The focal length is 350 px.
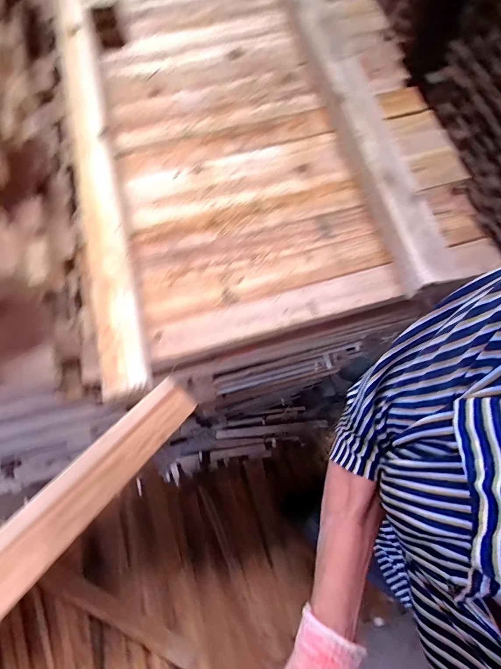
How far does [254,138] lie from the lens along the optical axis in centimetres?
48.6

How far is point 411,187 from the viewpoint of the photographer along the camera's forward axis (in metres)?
0.415

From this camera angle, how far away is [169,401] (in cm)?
33.9

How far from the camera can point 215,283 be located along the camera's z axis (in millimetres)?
407

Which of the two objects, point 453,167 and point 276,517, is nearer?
point 453,167

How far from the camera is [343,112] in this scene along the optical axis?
44.6cm

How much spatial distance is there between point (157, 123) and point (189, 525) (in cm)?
100.5

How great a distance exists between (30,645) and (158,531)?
311 millimetres

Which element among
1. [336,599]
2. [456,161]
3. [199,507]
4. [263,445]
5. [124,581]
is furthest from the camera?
[263,445]

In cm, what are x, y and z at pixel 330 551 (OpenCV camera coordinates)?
(7.0, 19.0, 30.7)

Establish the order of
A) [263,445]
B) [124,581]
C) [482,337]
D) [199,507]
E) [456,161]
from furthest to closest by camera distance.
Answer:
1. [263,445]
2. [199,507]
3. [124,581]
4. [456,161]
5. [482,337]

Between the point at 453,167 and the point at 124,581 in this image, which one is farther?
the point at 124,581

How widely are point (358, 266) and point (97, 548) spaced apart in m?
0.859

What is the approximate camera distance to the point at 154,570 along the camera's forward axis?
2.818 ft

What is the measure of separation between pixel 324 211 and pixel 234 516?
3.279ft

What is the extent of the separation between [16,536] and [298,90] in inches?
24.25

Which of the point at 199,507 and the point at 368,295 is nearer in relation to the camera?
the point at 368,295

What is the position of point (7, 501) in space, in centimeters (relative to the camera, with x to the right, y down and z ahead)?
(-118.4, 81.1, 169.7)

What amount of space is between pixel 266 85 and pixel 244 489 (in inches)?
42.90

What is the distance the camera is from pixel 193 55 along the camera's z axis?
53.1cm

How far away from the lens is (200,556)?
99.6 centimetres

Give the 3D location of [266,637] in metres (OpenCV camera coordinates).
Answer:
(0.046, 0.840, 0.968)

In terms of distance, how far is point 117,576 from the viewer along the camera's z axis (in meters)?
0.809
